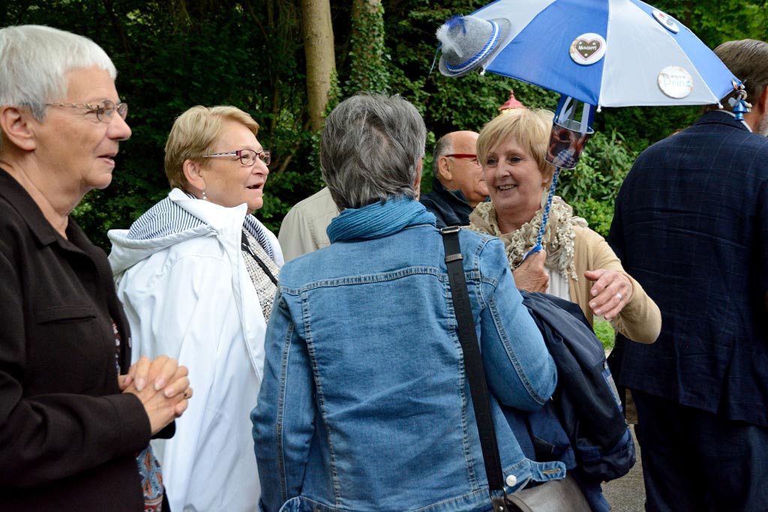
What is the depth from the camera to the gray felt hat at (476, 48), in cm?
247.1
